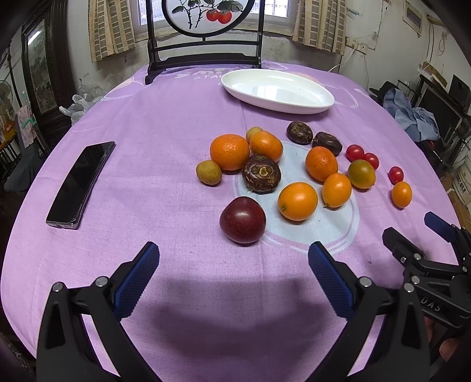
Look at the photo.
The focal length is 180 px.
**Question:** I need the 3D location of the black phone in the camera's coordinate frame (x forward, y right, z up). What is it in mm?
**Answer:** [217, -228, 51]

